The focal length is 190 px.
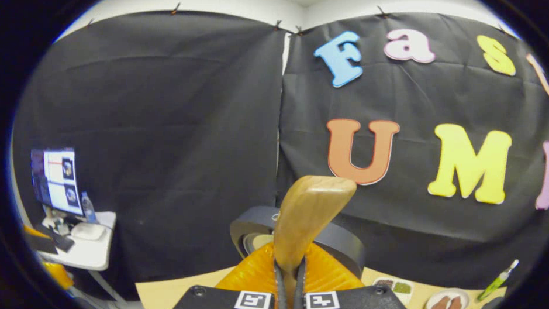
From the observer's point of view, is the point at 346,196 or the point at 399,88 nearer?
the point at 346,196

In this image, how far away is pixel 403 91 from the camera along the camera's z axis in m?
0.596

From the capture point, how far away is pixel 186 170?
999mm

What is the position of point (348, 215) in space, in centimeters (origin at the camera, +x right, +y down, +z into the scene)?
(31.9, 29.9, 72.8)

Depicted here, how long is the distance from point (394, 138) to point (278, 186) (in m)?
0.681

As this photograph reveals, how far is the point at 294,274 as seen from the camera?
95 millimetres

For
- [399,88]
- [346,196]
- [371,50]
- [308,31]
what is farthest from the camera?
[308,31]

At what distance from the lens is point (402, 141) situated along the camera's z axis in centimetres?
60.6

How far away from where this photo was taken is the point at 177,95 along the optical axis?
0.919 meters

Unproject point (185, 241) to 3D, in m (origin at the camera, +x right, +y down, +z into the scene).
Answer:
(-0.584, 0.615, 0.981)

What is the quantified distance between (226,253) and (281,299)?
130.3 centimetres

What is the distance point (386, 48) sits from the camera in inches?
24.21

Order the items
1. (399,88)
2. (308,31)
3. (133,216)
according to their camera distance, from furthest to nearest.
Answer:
(308,31) → (133,216) → (399,88)

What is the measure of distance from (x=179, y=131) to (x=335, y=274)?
1.071 m

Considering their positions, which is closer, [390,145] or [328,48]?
[390,145]

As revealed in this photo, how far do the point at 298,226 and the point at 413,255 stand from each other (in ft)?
2.624

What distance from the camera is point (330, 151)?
81.7 cm

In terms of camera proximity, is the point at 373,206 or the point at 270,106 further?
the point at 270,106

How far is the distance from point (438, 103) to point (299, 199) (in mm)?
796

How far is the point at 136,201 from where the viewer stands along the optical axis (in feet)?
2.592

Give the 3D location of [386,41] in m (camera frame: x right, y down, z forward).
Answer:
(0.518, -0.640, 0.620)

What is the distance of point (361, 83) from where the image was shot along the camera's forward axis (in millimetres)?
735

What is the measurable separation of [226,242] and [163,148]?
78.8cm
